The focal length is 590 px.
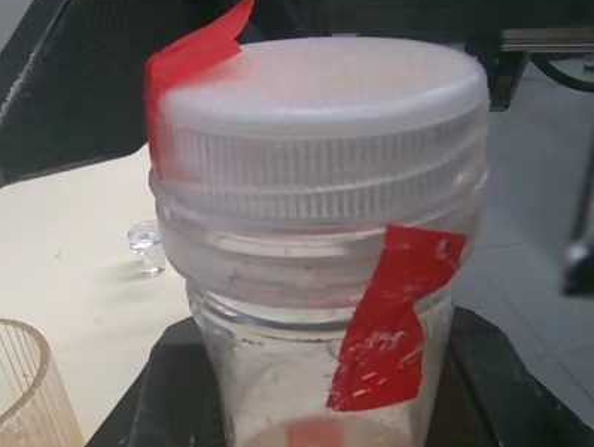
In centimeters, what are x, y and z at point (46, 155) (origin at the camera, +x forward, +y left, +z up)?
(8.0, 3.5, 1.0)

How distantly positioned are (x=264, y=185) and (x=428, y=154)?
15mm

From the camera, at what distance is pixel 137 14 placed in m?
0.090

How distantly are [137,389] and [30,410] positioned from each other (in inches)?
5.19

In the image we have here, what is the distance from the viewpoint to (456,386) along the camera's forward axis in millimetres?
66

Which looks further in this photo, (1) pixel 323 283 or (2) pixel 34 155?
(2) pixel 34 155

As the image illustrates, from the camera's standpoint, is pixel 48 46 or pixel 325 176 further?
pixel 48 46

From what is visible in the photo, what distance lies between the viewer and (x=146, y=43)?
0.093 m

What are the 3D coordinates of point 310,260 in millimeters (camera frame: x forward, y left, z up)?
(56, -1, -3)

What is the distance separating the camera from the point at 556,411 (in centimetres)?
6.1

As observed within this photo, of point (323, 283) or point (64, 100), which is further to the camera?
point (64, 100)

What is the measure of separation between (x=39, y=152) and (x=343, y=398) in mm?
53

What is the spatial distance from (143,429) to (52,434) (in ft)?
0.497

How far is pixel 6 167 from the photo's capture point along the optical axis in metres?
0.076

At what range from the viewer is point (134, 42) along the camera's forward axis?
9.1 centimetres

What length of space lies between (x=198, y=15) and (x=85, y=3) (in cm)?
2.8

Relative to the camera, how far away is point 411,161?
0.055 m

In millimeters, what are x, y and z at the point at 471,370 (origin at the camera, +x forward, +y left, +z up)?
(65, -19, -16)

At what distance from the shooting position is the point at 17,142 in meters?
0.076

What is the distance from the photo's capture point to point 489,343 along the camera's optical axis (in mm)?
70
